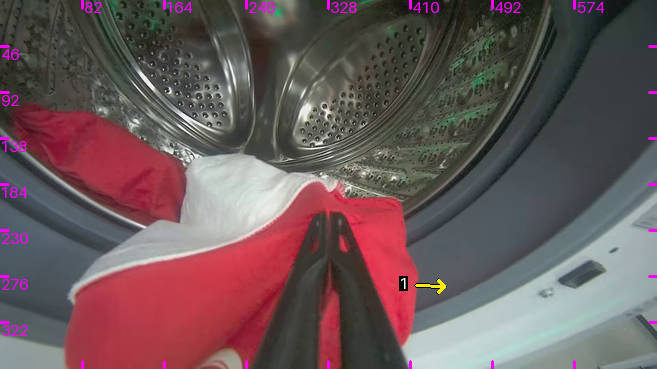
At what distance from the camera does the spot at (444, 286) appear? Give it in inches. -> around 6.9 inches
